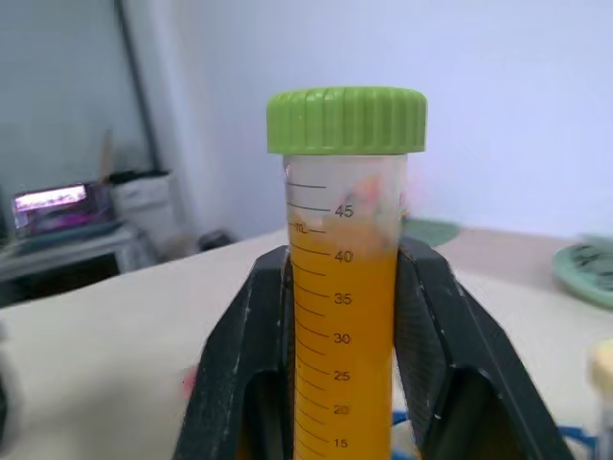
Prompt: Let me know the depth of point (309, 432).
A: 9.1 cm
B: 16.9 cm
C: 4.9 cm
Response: A: 9.1 cm

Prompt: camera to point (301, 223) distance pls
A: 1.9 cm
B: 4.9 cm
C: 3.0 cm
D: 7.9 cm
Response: D: 7.9 cm

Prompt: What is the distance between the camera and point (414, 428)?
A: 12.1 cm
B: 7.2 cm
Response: B: 7.2 cm

